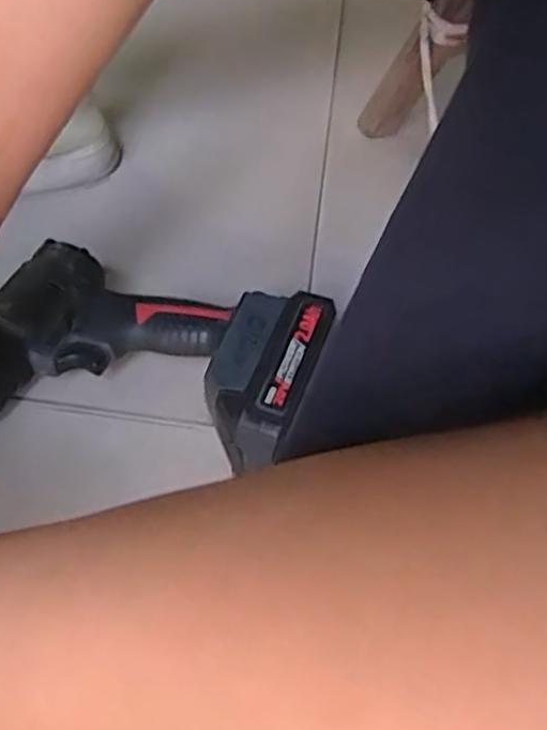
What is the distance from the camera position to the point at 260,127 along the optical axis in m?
0.699

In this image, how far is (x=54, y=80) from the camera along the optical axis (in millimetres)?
284

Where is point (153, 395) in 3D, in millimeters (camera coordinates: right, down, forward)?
(-82, 18, 485)

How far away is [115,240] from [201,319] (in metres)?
0.168

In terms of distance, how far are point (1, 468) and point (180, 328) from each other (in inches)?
5.67

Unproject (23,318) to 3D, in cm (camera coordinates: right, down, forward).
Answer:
(-16.1, -3.3, 45.3)

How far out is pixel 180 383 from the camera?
48.5 cm

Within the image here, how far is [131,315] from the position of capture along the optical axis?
46.4 cm

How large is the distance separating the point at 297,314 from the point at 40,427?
0.187 meters

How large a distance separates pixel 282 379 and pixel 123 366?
0.138 m

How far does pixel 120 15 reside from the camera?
0.284 metres

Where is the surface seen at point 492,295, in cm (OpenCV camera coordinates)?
(4.8, -1.6, 15.1)

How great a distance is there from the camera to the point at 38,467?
0.463m

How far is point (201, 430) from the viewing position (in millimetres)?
474

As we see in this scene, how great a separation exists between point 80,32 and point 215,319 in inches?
8.48

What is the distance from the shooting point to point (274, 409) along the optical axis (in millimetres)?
389

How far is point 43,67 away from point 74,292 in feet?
0.676

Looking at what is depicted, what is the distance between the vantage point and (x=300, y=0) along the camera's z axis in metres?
0.836
